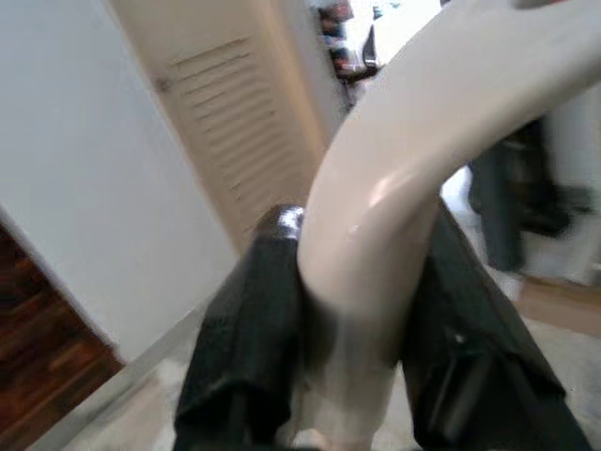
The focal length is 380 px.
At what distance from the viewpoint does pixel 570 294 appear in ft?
2.781

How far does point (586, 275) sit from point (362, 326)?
3.519ft

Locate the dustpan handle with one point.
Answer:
(377, 226)

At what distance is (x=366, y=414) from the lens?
3.58 inches

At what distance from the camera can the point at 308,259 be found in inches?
2.49

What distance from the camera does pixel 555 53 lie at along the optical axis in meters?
0.065

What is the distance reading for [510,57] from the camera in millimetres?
69

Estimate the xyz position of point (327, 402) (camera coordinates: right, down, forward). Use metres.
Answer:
(0.005, 0.040, 0.082)

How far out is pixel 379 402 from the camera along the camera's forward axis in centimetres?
8.9

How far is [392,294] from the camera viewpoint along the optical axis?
6.0cm

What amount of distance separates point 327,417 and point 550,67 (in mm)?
83

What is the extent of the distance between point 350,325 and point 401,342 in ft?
0.041

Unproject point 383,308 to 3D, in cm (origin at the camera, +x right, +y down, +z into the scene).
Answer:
(1.3, 1.5, 6.2)

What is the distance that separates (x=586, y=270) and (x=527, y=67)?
3.481 ft

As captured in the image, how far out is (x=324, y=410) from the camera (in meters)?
0.084
